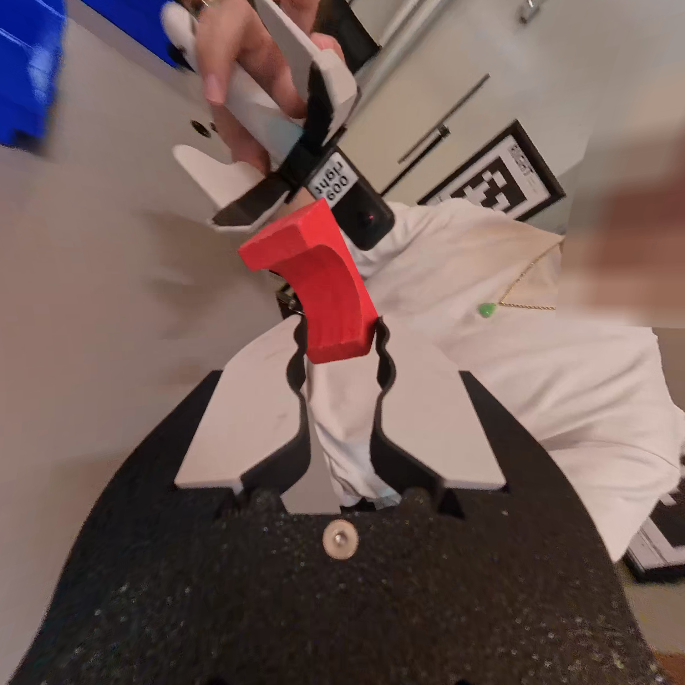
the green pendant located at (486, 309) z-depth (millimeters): 370
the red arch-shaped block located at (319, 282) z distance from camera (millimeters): 127
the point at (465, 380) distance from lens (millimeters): 88
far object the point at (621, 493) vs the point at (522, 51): point at (522, 51)
